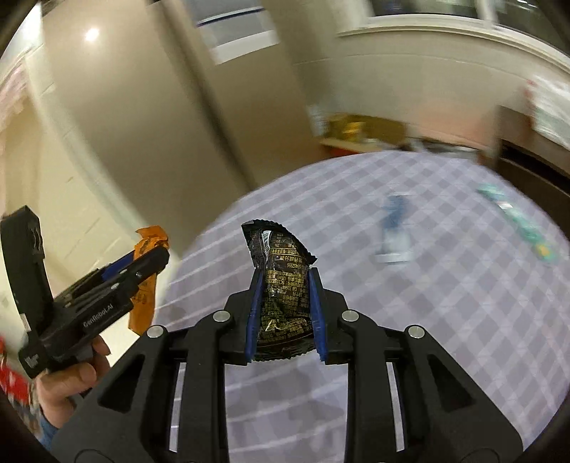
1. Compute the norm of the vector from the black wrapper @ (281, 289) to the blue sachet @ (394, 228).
The distance of the black wrapper @ (281, 289) from the blue sachet @ (394, 228) is about 17.6 centimetres.
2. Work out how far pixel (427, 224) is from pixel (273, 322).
The 3D distance between pixel (427, 224) and pixel (273, 322) comes to 21.0 centimetres.
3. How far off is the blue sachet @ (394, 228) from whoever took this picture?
From the lens, the blue sachet @ (394, 228) is about 23.1 centimetres away.
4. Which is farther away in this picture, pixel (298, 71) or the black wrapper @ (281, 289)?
Of the pair pixel (298, 71) and the black wrapper @ (281, 289), the one farther out is pixel (298, 71).
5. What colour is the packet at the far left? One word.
Orange
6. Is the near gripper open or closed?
Partly open, around a packet
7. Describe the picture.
A black gripper has a shiny dark packet between its fingers over a checked tabletop with other small packets, while a hand at the left holds another black device by an orange packet.
